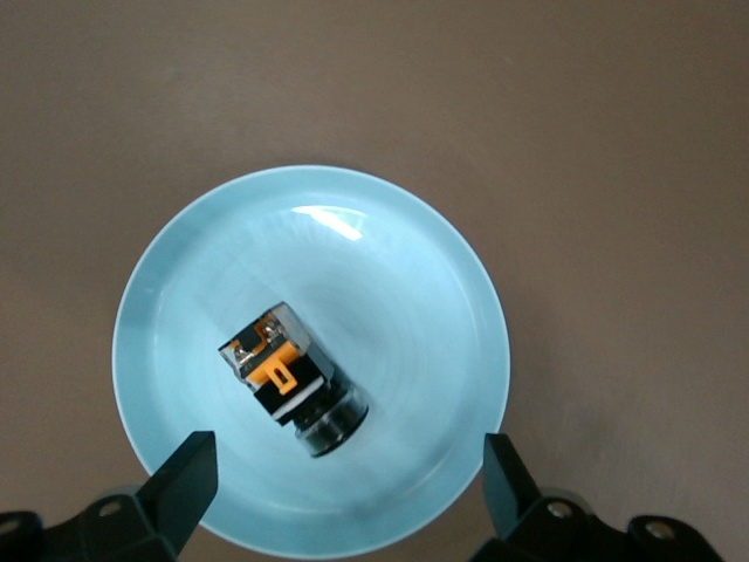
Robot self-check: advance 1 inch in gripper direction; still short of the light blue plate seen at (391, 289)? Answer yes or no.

Yes

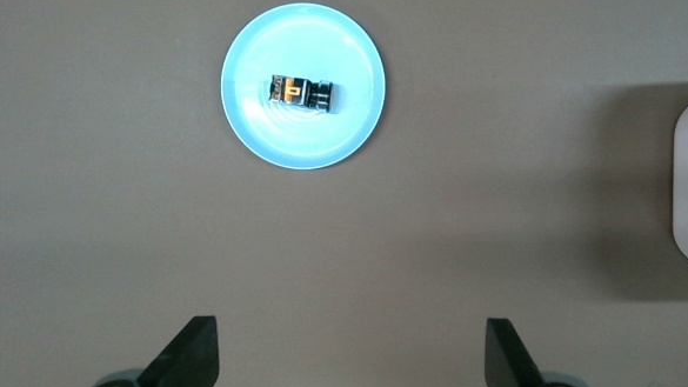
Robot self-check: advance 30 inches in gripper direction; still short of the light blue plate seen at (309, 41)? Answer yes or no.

No

